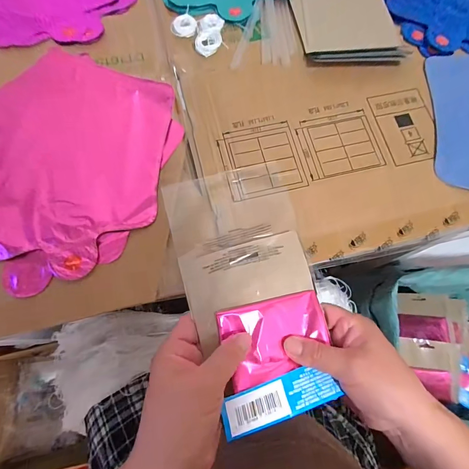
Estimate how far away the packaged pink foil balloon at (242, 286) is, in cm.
27.7
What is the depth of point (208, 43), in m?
0.363
